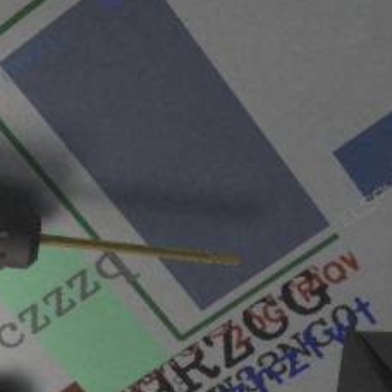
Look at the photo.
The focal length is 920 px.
measured depth of pixel (246, 26): 282 mm
camera-to-pixel (92, 229) distance: 299 mm
pixel (79, 191) depth value: 294 mm
viewer distance to pixel (213, 263): 311 mm
depth reading for pixel (217, 377): 328 mm
distance from pixel (121, 153) to pixel (246, 26): 55 mm
camera depth of pixel (123, 88): 283 mm
